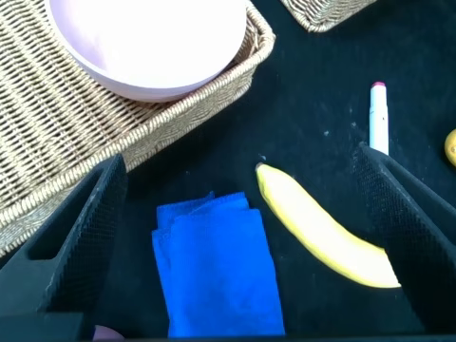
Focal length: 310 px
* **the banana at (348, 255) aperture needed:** 3.4 cm.
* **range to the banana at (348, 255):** 26.4 cm.
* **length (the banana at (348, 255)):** 15.0 cm.
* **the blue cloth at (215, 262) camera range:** 23.3 cm.
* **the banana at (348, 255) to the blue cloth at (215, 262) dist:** 11.9 cm.
